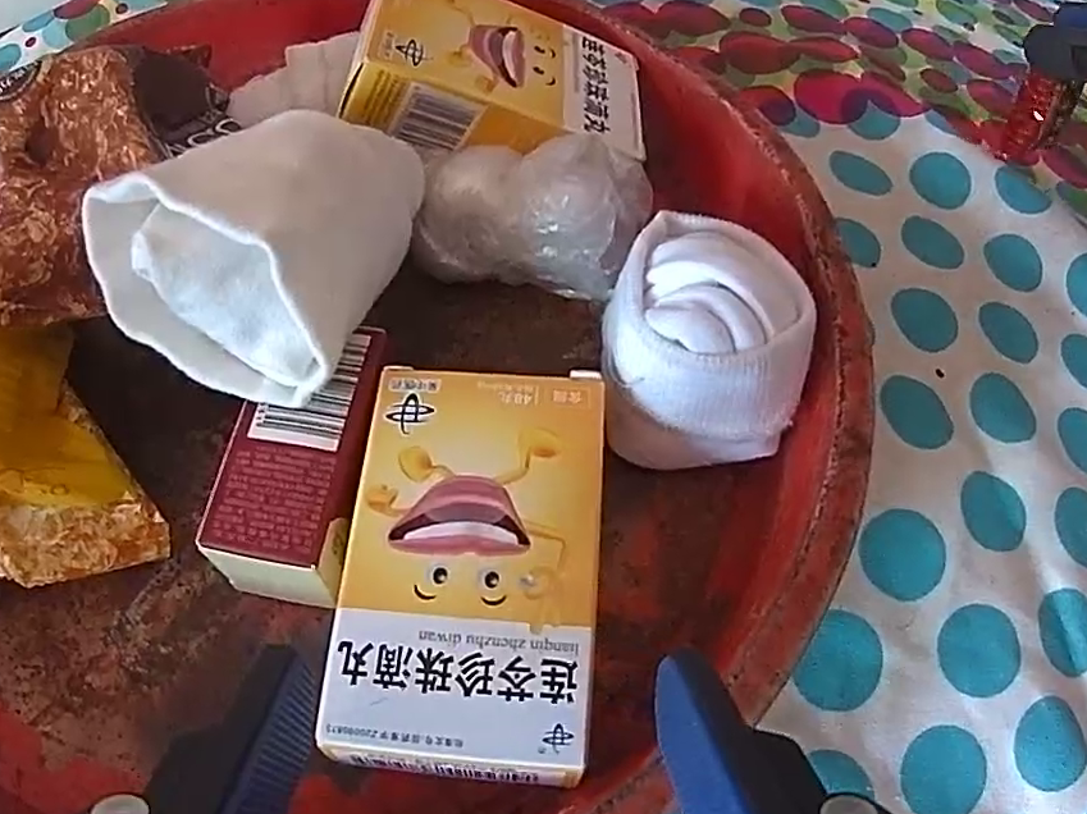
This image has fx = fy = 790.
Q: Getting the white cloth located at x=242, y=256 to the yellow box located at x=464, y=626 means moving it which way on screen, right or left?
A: right
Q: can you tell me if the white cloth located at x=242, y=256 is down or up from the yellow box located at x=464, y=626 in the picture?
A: up
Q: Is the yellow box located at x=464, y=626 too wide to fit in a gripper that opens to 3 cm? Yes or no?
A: yes
